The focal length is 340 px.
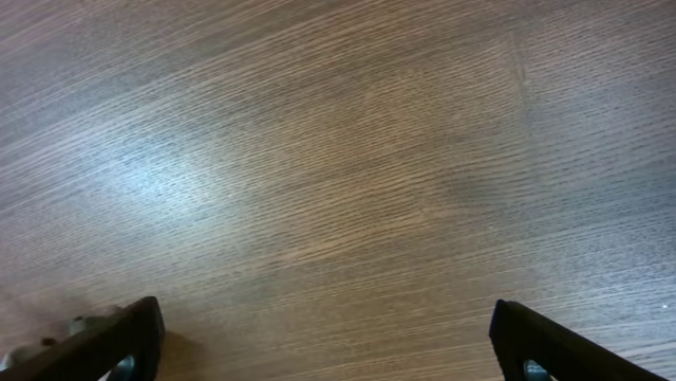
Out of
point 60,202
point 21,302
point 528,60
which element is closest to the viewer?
point 528,60

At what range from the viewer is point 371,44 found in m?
0.211

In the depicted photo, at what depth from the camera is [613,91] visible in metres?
0.200

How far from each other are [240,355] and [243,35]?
230 millimetres

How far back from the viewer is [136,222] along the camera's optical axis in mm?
252

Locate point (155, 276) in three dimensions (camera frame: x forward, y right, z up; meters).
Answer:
(0.258, -0.135, -0.066)

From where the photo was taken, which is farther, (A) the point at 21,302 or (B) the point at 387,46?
(A) the point at 21,302

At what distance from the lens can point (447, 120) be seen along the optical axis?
0.214m

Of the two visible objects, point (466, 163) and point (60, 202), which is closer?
point (466, 163)

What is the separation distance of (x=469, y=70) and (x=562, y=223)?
0.373 feet

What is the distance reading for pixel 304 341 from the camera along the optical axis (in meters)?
0.253

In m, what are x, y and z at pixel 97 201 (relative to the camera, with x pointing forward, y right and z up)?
(0.253, -0.176, -0.009)

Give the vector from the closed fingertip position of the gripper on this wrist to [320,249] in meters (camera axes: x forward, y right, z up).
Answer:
(0.144, -0.010, -0.007)

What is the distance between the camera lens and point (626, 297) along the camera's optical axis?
0.220 meters

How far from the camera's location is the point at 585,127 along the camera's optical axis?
205 millimetres

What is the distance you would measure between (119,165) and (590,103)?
31.3 cm

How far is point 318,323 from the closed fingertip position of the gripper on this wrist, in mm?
167

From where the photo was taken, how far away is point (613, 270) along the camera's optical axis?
0.218 metres

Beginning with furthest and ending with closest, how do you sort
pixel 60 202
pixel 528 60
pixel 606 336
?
pixel 60 202
pixel 606 336
pixel 528 60

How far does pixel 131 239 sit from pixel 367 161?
0.605 ft

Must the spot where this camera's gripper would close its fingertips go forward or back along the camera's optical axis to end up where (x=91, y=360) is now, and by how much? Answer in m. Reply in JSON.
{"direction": "back", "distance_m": 0.028}

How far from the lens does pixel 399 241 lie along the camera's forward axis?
0.758 ft

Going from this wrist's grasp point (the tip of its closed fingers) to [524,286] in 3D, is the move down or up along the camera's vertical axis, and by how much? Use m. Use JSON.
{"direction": "down", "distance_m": 0.029}

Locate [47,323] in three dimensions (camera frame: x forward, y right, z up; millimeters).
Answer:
(278, -236, -109)

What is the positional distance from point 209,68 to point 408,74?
0.424ft

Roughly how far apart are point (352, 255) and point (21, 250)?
26.2cm

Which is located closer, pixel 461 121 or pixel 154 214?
pixel 461 121
